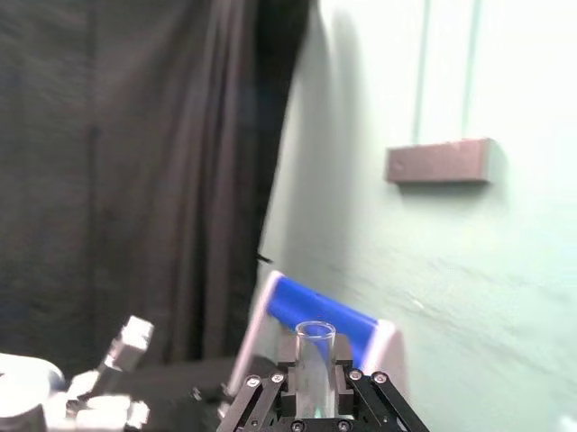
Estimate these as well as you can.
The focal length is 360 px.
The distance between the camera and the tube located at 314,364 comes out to 0.151m.
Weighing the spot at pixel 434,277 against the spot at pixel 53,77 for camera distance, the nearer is the spot at pixel 434,277.
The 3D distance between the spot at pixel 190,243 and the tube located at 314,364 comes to 1.010m.
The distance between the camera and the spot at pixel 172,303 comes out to 1.190m.
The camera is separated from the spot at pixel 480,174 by 0.687m.
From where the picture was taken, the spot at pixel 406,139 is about 0.907m away.
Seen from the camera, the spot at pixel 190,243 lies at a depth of 1.107m.
